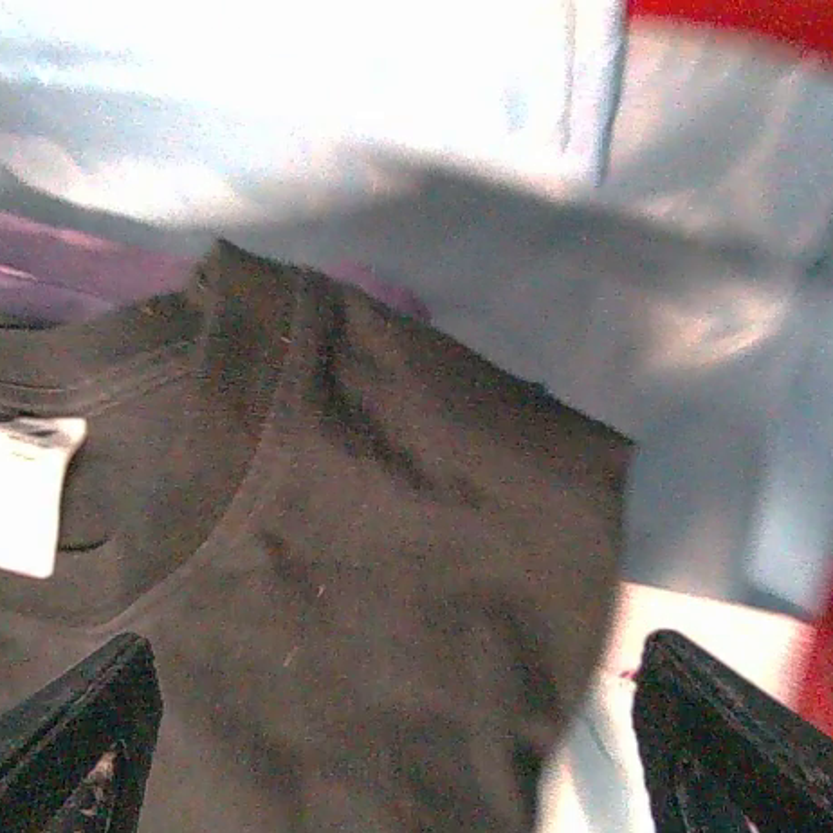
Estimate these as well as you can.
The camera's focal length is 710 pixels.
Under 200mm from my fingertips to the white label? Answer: yes
